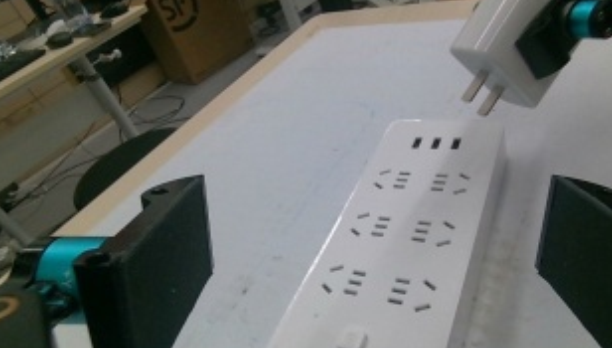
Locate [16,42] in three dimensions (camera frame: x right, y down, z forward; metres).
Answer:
(-0.977, -0.443, 1.551)

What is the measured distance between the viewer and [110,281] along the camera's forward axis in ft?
0.226

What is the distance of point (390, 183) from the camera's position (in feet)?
0.932

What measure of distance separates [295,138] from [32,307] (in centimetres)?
37.3

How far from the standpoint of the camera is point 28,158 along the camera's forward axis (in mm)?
1704

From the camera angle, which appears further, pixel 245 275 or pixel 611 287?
pixel 245 275

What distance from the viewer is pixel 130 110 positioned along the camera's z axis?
2.692m

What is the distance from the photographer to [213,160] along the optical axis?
1.478 feet

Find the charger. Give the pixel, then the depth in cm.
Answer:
(511, 24), 17.9 cm

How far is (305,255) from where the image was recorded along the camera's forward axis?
301 mm

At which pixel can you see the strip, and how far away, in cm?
[402,263], 22.9 cm

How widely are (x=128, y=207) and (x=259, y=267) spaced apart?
0.190m

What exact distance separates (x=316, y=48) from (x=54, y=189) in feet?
6.489

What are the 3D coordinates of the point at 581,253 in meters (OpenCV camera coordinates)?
(0.056, 0.016, 0.083)

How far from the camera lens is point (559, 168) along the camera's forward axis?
0.284 m

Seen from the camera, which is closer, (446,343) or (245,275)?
(446,343)

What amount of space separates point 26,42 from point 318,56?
1.343 metres

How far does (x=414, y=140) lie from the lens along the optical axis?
1.028 ft

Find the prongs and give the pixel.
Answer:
[491, 100]
